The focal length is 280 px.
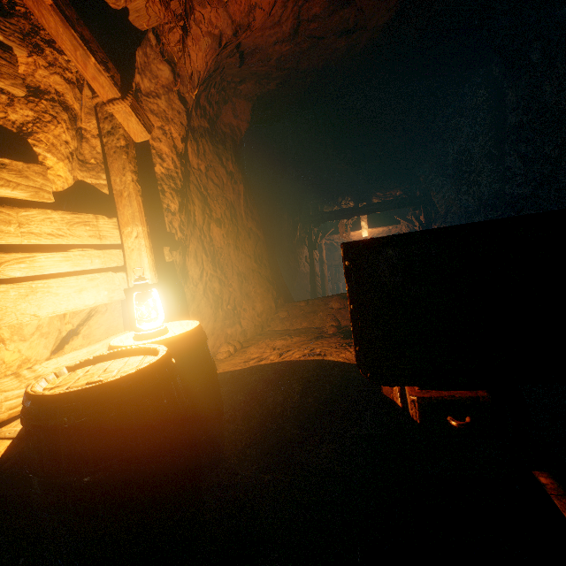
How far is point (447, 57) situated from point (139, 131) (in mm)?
5593

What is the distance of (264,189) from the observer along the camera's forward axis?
306 inches

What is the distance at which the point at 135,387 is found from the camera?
1240 millimetres

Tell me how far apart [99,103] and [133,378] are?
93.2 inches

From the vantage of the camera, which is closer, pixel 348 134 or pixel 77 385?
pixel 77 385

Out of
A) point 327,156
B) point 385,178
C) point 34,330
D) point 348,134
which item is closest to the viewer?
point 34,330

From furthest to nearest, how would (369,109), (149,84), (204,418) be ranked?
(369,109), (149,84), (204,418)

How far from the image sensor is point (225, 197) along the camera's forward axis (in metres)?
5.17

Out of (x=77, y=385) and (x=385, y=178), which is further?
(x=385, y=178)

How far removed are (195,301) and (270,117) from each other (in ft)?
13.9

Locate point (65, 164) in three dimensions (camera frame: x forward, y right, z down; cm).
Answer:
(222, -171, -93)

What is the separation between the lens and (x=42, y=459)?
3.69ft

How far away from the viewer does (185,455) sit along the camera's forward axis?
4.56 ft

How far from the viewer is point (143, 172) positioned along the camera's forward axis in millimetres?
3107

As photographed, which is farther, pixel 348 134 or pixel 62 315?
pixel 348 134

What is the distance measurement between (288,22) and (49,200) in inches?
147

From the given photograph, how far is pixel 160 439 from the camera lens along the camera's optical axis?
1.27 m

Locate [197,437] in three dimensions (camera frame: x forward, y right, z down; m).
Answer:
(1.85, -0.56, 1.01)

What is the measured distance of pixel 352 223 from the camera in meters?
12.7

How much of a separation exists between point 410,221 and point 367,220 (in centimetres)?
181

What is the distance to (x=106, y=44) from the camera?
229 cm

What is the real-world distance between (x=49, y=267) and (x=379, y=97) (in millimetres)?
7346

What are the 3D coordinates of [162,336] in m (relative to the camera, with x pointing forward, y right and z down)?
(2.01, -0.86, 0.38)
